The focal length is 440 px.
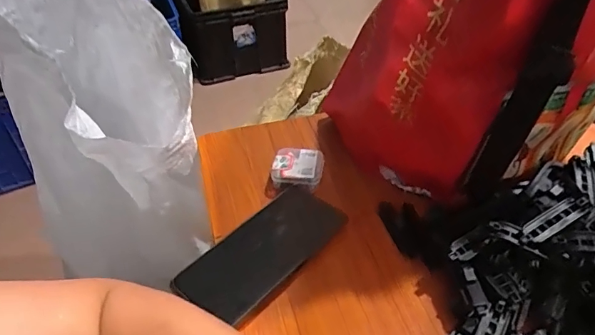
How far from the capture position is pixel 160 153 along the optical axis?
0.467 metres

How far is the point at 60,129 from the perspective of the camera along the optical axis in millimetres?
595

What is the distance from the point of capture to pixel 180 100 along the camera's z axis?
2.033ft

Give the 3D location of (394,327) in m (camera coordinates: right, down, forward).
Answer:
(0.080, 0.132, 0.364)

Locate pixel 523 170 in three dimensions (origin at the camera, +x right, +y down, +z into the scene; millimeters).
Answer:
(228, 3, 447)

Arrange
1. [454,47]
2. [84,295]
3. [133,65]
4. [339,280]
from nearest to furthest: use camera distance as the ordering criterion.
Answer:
1. [84,295]
2. [454,47]
3. [339,280]
4. [133,65]

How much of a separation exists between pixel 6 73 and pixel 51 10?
0.106m

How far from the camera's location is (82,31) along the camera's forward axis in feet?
2.003

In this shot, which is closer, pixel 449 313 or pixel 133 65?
pixel 449 313

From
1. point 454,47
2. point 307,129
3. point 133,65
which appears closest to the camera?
point 454,47

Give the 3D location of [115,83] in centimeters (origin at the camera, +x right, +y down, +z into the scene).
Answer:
(-27.3, -12.6, 66.5)

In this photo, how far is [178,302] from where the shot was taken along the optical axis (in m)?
0.285

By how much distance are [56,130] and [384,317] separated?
1.618 feet

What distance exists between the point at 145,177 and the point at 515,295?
398mm

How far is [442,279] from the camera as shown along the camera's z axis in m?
0.393

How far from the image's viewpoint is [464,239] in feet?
1.244

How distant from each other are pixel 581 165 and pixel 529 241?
14.7 cm

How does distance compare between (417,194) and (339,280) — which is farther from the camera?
(417,194)

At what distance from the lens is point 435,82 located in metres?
0.366

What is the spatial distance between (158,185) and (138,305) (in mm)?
279

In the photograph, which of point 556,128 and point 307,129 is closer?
point 556,128

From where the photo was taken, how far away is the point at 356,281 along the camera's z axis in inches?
15.73

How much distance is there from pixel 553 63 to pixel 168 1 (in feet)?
4.177
